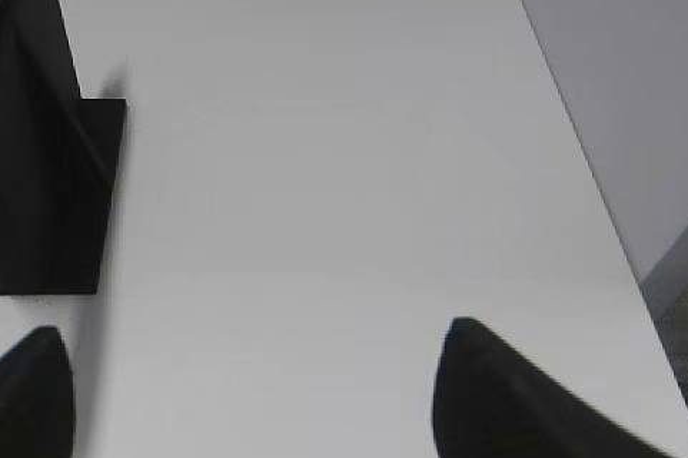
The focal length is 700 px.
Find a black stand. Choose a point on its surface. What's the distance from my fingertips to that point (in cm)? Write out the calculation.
Where the fingertips would meet: pixel (259, 381), depth: about 12.1 cm
Black stand: pixel (32, 171), depth: about 35.5 cm
Ahead = object depth - fingertip depth = 35.5 - 12.1 = 23.4 cm
Right of the fingertips: about -11.7 cm
Down from the fingertips: about -5.7 cm
Distance = sqrt(ahead^2 + right^2 + down^2) = sqrt(23.4^2 + (-11.7)^2 + (-5.7)^2) = 26.8 cm
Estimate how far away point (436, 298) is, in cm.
38.5
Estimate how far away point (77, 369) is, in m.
0.353
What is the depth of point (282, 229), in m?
0.411
